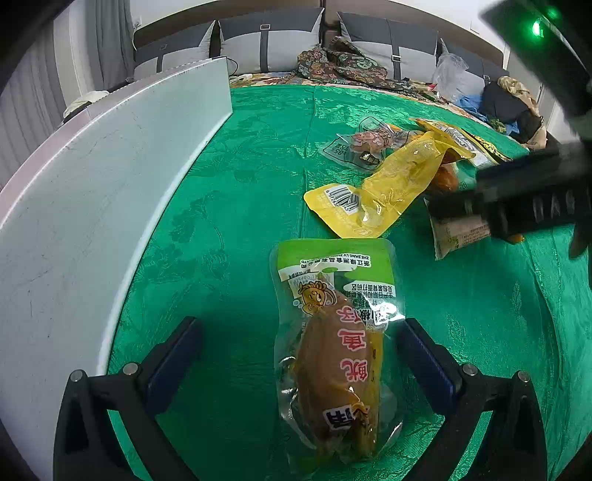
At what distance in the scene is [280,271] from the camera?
0.12m

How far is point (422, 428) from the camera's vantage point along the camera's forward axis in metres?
0.07

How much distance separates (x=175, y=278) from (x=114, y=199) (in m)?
0.07

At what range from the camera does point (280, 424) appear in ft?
0.27

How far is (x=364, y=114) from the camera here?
0.956 feet

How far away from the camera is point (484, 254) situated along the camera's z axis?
0.14 metres

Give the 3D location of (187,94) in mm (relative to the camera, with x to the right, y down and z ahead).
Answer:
(-107, -154, 161)

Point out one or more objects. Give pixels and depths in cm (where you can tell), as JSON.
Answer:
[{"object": "green-topped packet", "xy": [333, 333], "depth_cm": 8.1}, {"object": "green cloth", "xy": [237, 207], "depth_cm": 16.2}, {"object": "pale wrapped bar", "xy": [459, 235], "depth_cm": 12.3}, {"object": "long yellow packet", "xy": [385, 185], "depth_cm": 14.3}, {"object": "white board", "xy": [93, 192]}]

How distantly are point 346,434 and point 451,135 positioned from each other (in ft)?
1.09

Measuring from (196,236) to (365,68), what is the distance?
1.08 meters

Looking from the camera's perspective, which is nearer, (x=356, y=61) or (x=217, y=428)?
(x=217, y=428)

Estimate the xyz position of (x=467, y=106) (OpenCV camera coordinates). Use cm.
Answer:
(89.2, -78.0, 76.1)

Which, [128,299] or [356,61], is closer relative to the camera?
[128,299]

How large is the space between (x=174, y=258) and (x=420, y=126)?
33.9 cm

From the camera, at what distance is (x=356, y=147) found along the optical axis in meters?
0.19

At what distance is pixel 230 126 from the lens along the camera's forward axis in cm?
25.9

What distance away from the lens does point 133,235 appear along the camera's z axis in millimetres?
126

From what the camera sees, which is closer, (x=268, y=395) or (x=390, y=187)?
(x=268, y=395)
